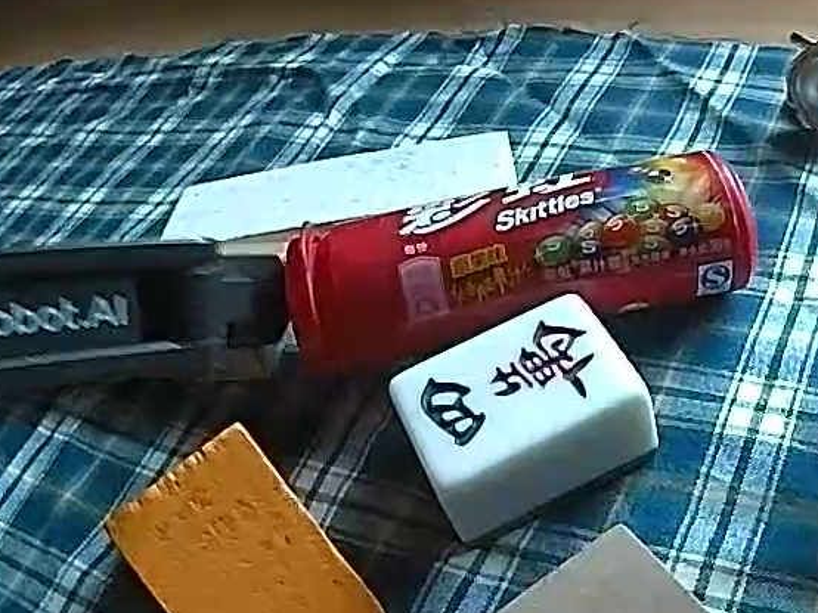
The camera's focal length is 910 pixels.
To push the white block located at (538, 403) closer to the orange block located at (234, 557), which way in the camera image should the gripper shove it, left or right? Left.
Which side of the orange block located at (234, 557), right or left, should a spoon go if it must sit between the orange block located at (234, 557) and the white block located at (538, 403) in the picture? Right.
